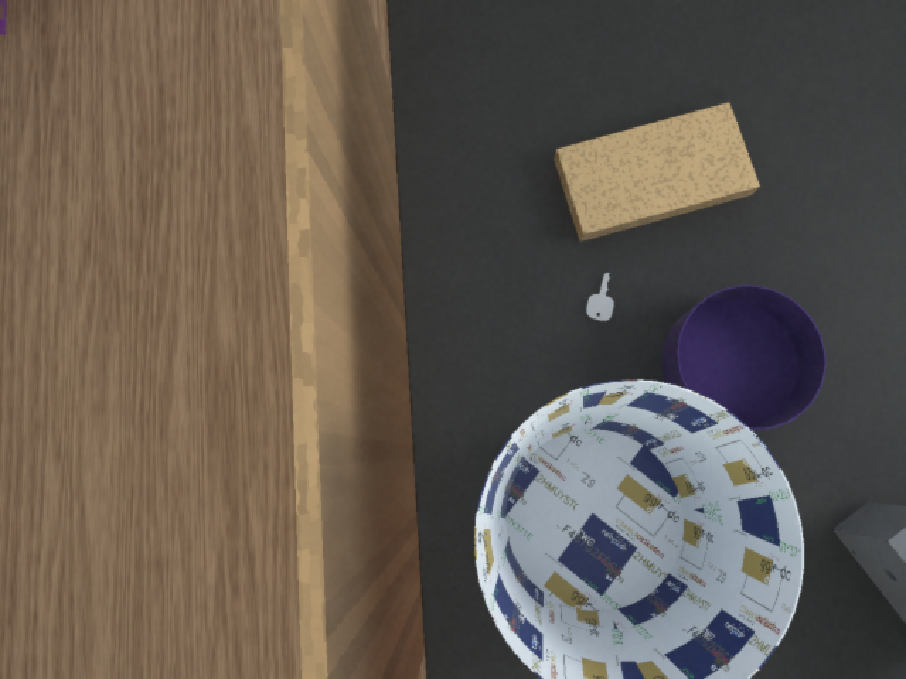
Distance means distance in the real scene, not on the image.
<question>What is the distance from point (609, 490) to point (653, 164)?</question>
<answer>Approx. 32.7 centimetres</answer>
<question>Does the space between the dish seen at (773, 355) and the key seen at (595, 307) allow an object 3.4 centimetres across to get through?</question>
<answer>Yep</answer>
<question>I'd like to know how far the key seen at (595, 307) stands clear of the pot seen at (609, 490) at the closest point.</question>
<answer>Approx. 10.7 centimetres</answer>
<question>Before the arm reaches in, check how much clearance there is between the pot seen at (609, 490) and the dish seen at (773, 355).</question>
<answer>Approx. 4.2 centimetres</answer>
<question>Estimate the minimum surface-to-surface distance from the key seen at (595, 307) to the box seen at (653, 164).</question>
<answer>Approx. 3.9 centimetres</answer>
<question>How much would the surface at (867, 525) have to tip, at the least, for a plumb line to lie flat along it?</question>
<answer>Approx. 0°</answer>
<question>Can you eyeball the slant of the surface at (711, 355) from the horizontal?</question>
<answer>Approx. 0°</answer>
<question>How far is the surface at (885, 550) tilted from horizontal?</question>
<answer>Approx. 89°</answer>
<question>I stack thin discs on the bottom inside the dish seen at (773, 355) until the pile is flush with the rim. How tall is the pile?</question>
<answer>Approx. 5.4 centimetres</answer>
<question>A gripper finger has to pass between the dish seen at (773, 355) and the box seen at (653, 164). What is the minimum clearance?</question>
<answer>Approx. 9.4 centimetres</answer>
